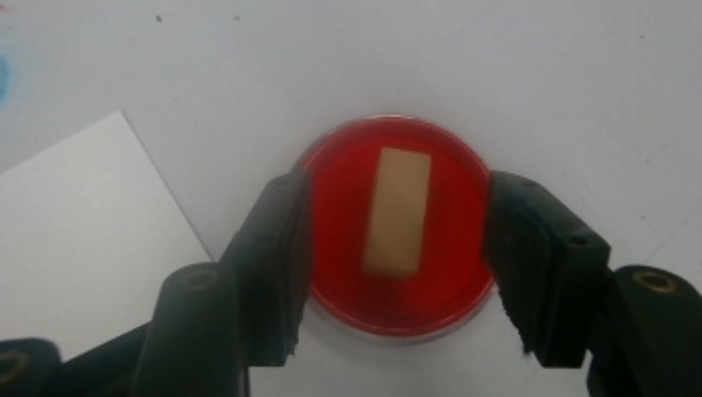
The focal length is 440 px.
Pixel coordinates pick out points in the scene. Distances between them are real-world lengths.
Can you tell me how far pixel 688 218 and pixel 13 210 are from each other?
25.3 centimetres

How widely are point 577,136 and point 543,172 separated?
0.023 metres

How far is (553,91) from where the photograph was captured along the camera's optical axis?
182 millimetres

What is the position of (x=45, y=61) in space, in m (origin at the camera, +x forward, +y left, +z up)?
(0.170, 0.118, 0.053)

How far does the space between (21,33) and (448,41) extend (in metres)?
0.171

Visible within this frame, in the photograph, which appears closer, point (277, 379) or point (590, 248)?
point (590, 248)

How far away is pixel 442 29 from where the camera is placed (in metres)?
0.186

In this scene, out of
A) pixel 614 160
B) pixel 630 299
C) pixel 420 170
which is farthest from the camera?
pixel 614 160

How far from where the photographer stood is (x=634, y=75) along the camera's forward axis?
18.7 centimetres

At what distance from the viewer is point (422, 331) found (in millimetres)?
138

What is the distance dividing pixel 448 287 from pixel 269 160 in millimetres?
80

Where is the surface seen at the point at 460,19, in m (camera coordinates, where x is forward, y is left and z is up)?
(0.188, -0.048, 0.078)

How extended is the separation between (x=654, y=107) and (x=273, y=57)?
0.535ft

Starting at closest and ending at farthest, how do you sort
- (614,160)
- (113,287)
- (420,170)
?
(420,170), (113,287), (614,160)

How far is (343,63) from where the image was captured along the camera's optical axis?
0.585ft

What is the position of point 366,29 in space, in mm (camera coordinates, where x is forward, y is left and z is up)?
(183, -6, 71)

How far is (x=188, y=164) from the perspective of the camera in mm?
163

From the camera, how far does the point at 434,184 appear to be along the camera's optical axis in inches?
6.07

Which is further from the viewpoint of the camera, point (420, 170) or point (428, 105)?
point (428, 105)

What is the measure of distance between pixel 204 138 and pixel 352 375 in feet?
0.331

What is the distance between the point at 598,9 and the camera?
19.5cm

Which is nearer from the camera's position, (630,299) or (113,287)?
(630,299)

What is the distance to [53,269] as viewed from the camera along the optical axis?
0.150 m
